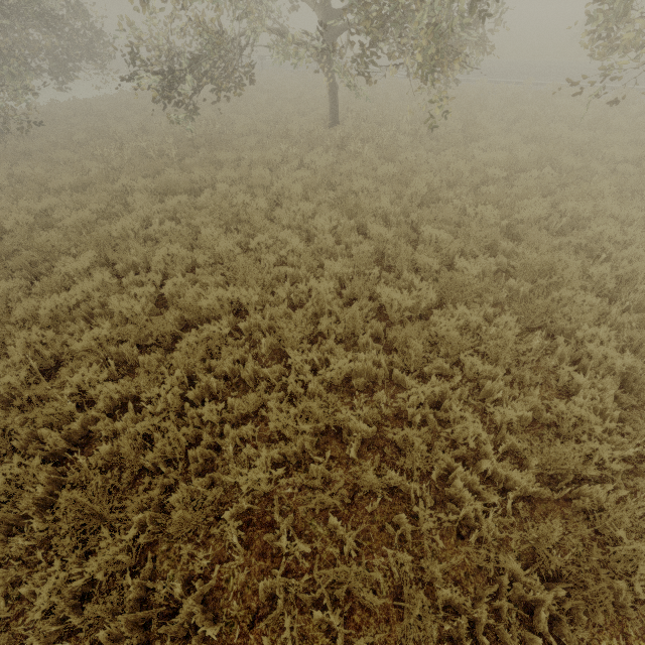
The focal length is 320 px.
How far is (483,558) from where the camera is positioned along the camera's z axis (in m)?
3.03

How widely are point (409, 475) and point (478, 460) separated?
875mm

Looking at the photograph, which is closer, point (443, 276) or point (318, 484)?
point (318, 484)

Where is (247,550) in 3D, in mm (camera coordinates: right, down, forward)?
(-798, 2425, 3426)

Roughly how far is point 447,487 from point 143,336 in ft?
16.8

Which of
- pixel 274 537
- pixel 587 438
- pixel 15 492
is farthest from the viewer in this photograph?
pixel 15 492

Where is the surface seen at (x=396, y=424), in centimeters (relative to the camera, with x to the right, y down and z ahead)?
(99, 137, 433)

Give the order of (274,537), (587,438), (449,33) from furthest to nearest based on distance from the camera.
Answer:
(449,33) > (587,438) > (274,537)

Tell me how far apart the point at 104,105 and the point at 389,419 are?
78.6 ft

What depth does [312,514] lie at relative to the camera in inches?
143

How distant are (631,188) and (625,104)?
7.26 m

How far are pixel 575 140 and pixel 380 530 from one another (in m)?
13.3

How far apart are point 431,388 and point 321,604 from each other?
2526 millimetres

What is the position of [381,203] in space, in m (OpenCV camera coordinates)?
(1.43, -2.90, 7.82)

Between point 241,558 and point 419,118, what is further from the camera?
point 419,118

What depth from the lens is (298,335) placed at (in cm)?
474

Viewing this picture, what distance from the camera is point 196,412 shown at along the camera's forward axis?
174 inches

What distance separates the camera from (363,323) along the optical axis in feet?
17.9

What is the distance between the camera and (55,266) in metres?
7.06

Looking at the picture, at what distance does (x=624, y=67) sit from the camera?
17969 millimetres

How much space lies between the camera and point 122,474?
407cm

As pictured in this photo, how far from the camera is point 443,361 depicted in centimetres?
462

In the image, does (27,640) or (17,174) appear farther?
(17,174)
